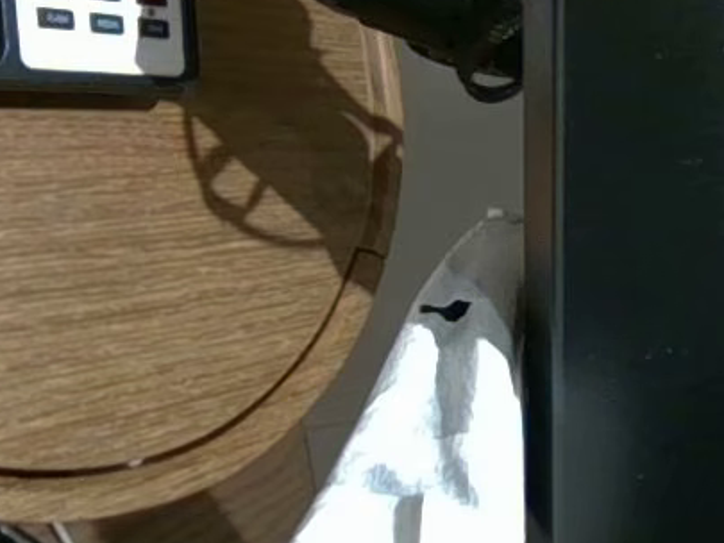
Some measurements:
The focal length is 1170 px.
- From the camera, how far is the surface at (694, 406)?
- 9 centimetres
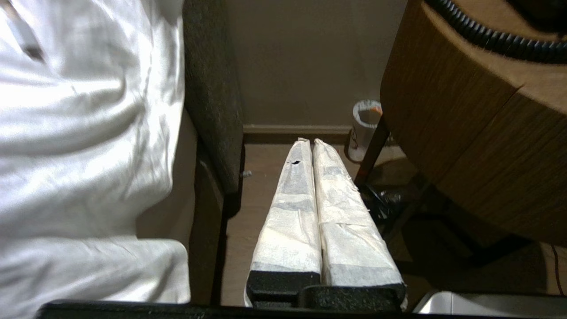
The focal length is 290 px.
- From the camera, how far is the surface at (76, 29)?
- 23 centimetres
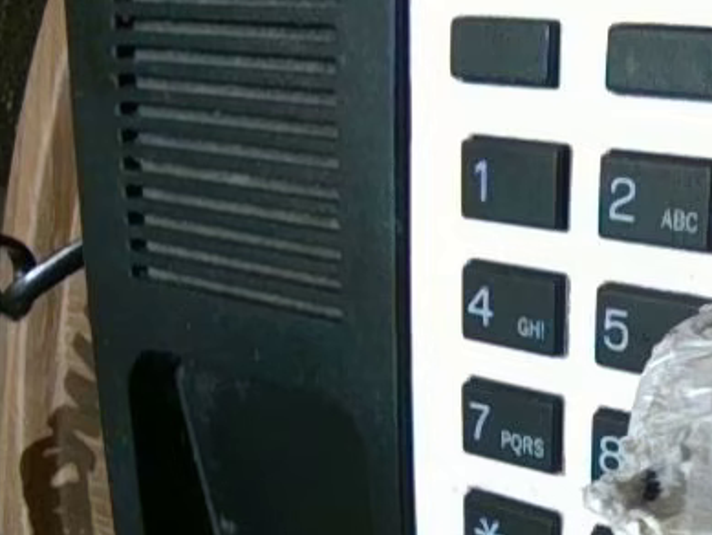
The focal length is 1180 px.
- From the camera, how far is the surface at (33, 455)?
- 29 centimetres
